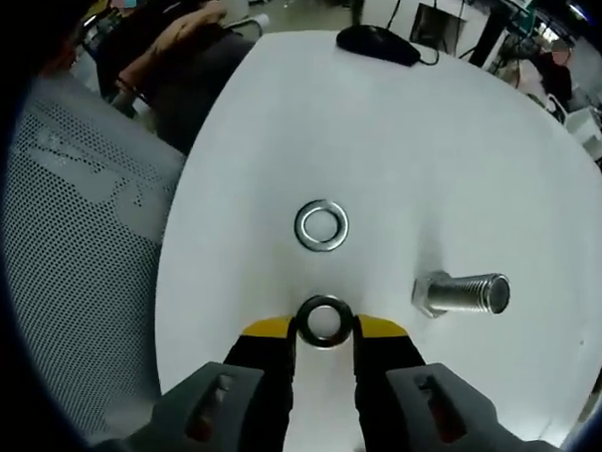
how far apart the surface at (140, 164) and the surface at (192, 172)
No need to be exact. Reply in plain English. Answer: The real-world distance between the surface at (140, 164) and the surface at (192, 172) is approximately 52 millimetres.
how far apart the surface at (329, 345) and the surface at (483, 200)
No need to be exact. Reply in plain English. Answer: The real-world distance between the surface at (329, 345) and the surface at (483, 200) is approximately 175 millimetres.
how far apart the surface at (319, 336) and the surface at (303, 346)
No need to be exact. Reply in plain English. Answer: The real-world distance between the surface at (319, 336) and the surface at (303, 346) is approximately 13 millimetres.
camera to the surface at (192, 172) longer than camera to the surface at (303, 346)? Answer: Yes.
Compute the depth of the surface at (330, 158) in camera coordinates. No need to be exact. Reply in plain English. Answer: Seen from the camera, the surface at (330, 158) lies at a depth of 157 millimetres.
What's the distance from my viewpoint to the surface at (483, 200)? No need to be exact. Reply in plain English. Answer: From the lens, the surface at (483, 200) is about 133 millimetres away.
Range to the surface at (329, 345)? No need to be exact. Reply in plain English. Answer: Judging by eye, the surface at (329, 345) is 120 millimetres from the camera.
